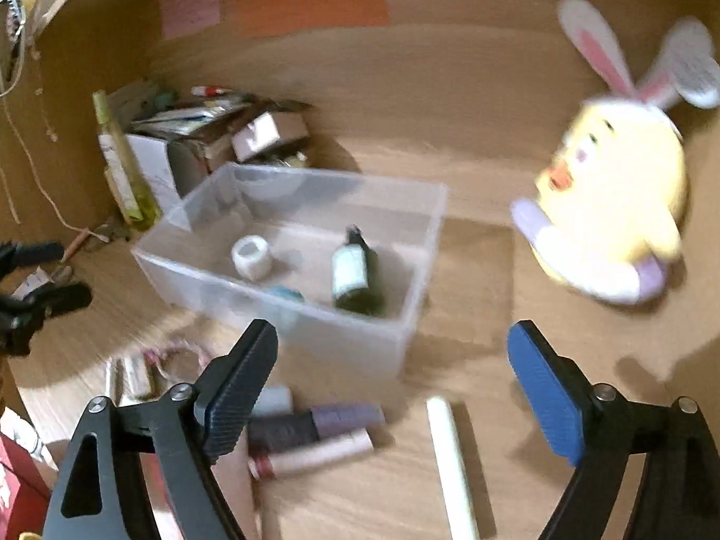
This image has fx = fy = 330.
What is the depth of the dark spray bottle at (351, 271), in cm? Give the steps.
Real size ~ 3.6 cm
Edge pixels: (331, 275), (375, 268)
Apparent size = sqrt((375 - 331)**2 + (275 - 268)**2) = 45 px
Distance = focal length * real size / apparent size = 330 * 3.6 / 45 = 26.4 cm
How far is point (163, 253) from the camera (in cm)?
26.3
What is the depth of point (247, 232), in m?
0.370
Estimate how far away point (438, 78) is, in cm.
32.5
